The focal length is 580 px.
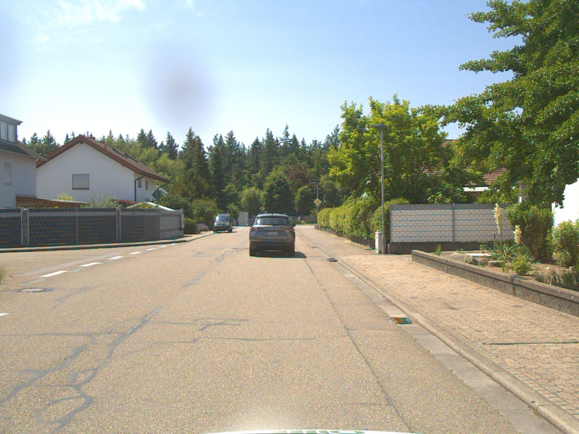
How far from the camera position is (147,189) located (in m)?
60.1

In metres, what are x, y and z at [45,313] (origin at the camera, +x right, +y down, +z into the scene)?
(-3.87, 1.46, 9.26)

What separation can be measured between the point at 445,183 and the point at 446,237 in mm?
2626

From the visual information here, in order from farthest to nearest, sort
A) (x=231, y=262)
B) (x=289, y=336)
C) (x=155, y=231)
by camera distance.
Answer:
(x=155, y=231) > (x=231, y=262) > (x=289, y=336)

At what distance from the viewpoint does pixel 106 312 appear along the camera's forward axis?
9.22 m

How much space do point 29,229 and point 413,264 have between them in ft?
71.2

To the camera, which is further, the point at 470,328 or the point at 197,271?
the point at 197,271

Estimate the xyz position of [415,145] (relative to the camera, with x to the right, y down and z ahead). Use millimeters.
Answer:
(5643, -3042, 26061)

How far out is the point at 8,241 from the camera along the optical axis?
30.0 m

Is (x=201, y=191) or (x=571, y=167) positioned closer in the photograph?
(x=571, y=167)

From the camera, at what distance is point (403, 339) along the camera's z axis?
7291 mm

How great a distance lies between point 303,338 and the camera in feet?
24.1

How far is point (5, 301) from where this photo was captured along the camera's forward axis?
35.4 ft

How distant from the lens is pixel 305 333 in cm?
757

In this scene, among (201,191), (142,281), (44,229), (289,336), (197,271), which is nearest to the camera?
(289,336)

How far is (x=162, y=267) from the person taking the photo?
17.3 m

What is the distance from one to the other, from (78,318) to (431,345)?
5158mm

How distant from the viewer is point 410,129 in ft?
84.9

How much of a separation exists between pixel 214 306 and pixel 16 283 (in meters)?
6.45

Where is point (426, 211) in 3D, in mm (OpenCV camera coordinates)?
(5332, -227, 22839)

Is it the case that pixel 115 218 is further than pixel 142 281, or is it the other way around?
pixel 115 218

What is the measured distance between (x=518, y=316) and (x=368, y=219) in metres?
17.4

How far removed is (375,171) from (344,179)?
1917 mm
